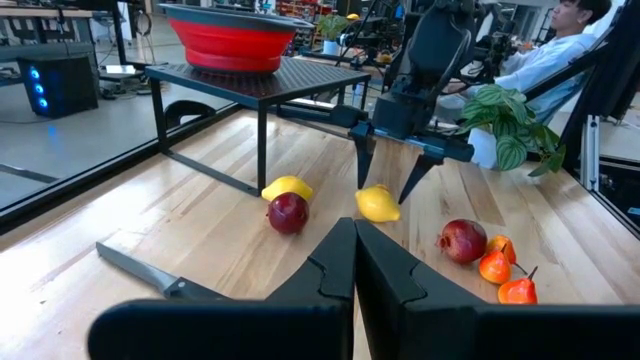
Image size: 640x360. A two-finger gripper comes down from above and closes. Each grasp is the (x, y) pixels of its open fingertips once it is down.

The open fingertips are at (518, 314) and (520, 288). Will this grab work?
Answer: Yes

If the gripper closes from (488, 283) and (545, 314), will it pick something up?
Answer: Yes

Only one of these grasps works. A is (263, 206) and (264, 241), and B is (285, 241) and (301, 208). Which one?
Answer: B

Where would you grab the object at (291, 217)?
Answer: [[258, 220], [316, 223]]

